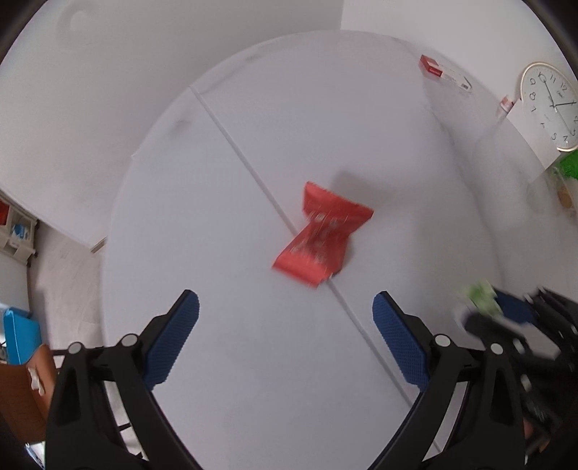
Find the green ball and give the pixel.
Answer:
(481,295)

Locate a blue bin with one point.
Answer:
[17,334]

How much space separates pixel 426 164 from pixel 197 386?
0.929 feet

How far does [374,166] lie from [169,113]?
24.8cm

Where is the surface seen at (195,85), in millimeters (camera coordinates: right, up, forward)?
(-127, 213, 246)

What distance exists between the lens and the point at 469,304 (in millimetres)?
136

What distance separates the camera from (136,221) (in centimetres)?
16.7

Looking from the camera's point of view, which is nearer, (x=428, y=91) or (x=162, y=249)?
(x=162, y=249)

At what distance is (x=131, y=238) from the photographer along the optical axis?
0.528ft

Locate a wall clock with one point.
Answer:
(551, 105)

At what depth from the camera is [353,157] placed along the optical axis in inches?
7.49

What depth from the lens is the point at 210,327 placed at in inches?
5.37

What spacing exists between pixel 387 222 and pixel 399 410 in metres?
0.150

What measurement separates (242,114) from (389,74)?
0.865 feet

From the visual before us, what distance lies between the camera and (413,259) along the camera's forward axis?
6.03 inches

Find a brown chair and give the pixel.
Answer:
(17, 394)

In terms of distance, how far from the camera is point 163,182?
182 millimetres

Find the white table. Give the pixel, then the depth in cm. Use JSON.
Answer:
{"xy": [223, 362], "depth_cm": 12.8}

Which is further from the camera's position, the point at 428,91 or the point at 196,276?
the point at 428,91

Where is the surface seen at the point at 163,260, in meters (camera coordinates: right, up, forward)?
(-0.094, -0.019, 0.154)

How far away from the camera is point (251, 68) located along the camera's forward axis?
0.259m

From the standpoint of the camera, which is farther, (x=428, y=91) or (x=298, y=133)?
(x=428, y=91)

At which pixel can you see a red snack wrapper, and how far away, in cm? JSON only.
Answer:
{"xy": [322, 235], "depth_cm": 14.9}
